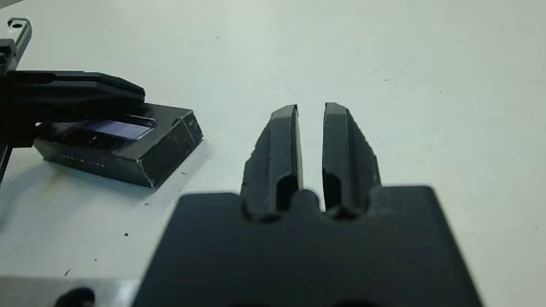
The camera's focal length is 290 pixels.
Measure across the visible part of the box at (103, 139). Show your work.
Actual span ≈ 11.0 cm
Endpoints: (38, 131), (192, 151)
Apparent span = sqrt((192 - 38)^2 + (151 - 131)^2) = 155 px
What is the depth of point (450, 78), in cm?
26.8
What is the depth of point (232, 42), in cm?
37.5
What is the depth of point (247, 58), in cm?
33.5
